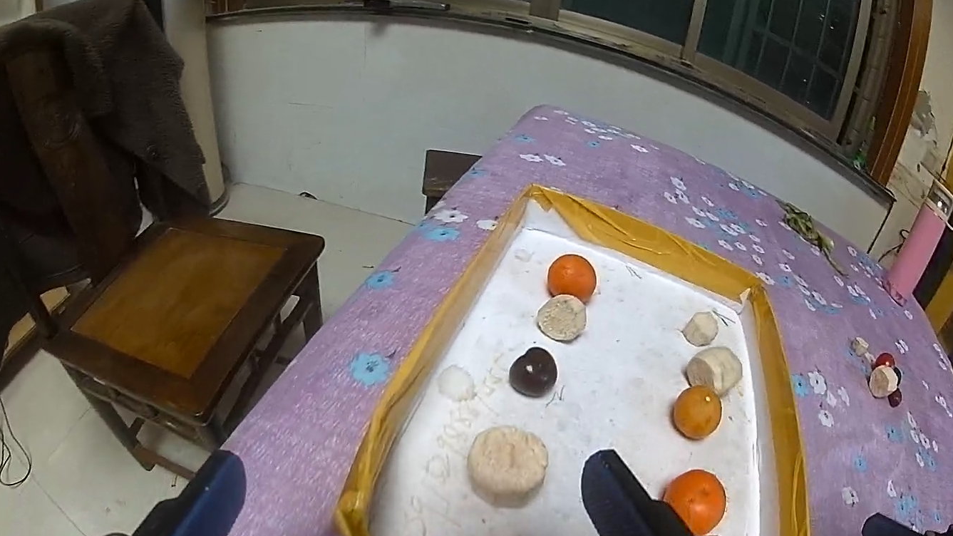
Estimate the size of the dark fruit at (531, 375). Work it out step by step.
True span ≈ 2.8 cm
Opposite edges: (516, 391), (552, 355)
Apparent span = √((552 − 516)² + (391 − 355)²) = 51 px
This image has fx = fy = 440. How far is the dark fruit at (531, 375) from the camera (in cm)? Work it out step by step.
Distance from the camera = focal length × true span / apparent span = 440 × 2.8 / 51 = 24.2 cm
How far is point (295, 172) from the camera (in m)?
1.75
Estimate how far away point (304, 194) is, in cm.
182.0
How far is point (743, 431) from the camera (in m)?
0.22
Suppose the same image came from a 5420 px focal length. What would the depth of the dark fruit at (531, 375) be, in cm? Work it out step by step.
Distance from the camera = focal length × true span / apparent span = 5420 × 2.8 / 51 = 297.6 cm
